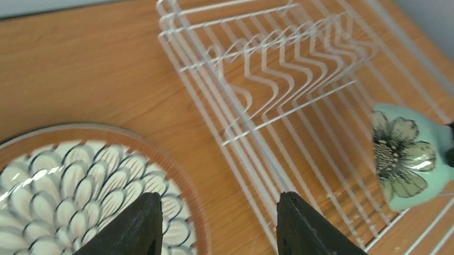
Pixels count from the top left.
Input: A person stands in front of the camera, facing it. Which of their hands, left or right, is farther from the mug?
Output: right
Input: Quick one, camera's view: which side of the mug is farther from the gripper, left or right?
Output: right
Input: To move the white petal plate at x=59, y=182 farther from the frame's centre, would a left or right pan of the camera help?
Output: right
